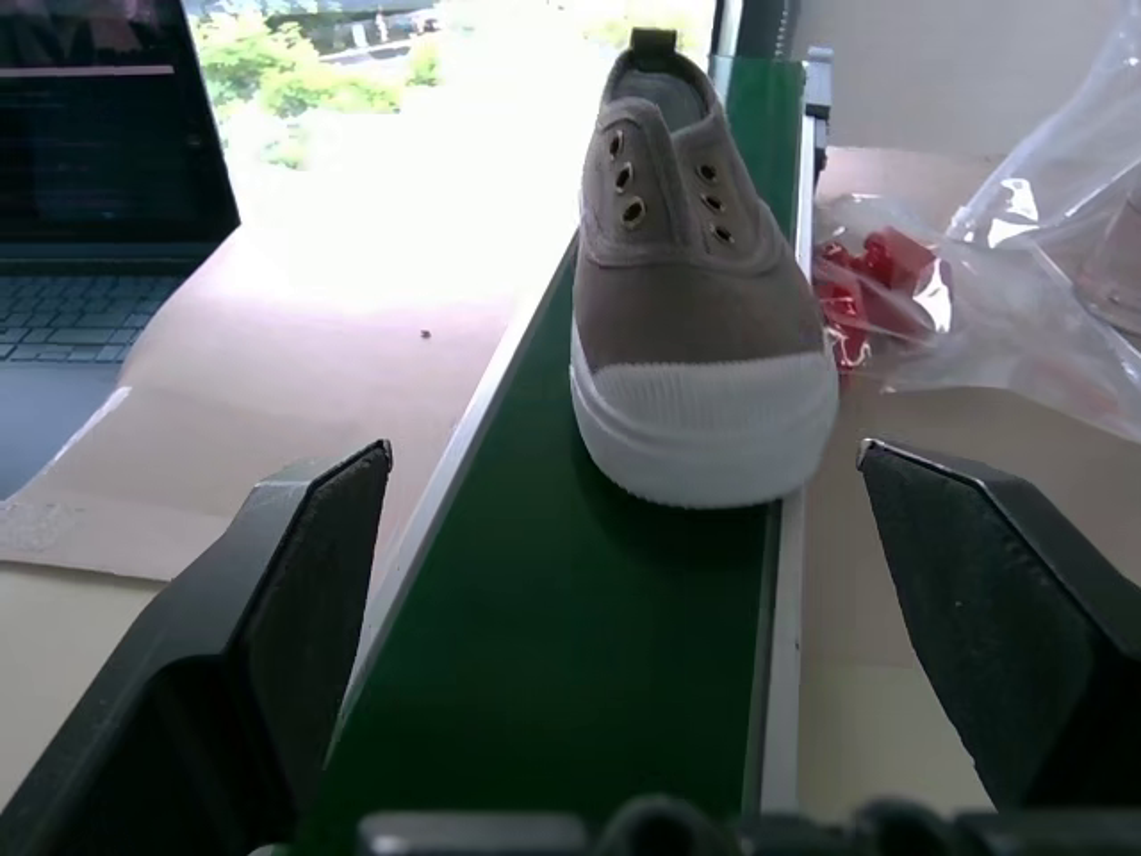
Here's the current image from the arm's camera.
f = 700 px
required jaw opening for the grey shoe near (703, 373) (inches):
2.3
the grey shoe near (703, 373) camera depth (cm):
15.8
